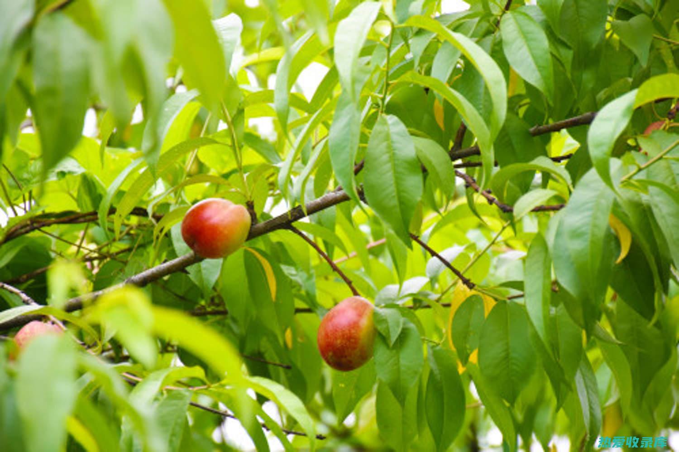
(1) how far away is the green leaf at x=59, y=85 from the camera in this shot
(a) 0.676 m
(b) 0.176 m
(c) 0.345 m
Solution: a
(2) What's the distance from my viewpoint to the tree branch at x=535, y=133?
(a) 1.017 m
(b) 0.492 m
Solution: a
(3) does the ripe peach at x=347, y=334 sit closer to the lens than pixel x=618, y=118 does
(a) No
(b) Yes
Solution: a
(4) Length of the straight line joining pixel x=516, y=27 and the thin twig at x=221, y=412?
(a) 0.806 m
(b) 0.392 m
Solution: b
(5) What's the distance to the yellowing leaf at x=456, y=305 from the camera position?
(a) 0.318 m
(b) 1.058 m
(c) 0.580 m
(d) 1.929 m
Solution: b
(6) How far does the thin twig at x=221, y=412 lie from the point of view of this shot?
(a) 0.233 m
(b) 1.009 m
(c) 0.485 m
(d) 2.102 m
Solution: b
